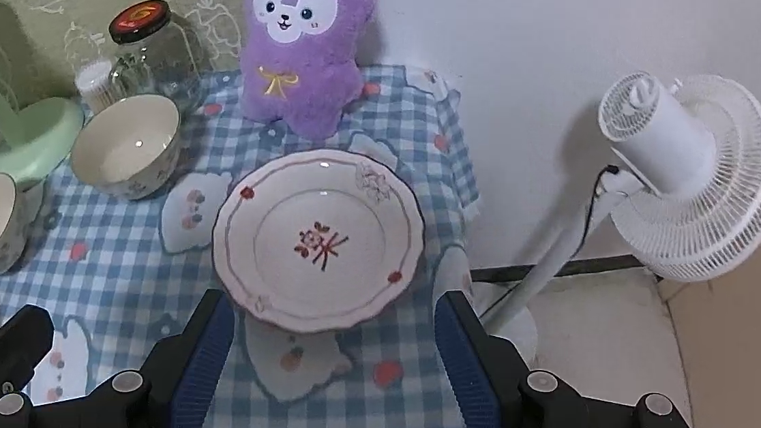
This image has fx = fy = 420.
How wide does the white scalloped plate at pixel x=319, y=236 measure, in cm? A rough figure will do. 17 centimeters
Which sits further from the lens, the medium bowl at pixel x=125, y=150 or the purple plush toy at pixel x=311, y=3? the medium bowl
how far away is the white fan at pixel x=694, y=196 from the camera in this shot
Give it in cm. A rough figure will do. 37 centimeters
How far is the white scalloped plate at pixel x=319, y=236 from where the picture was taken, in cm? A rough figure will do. 37 centimeters
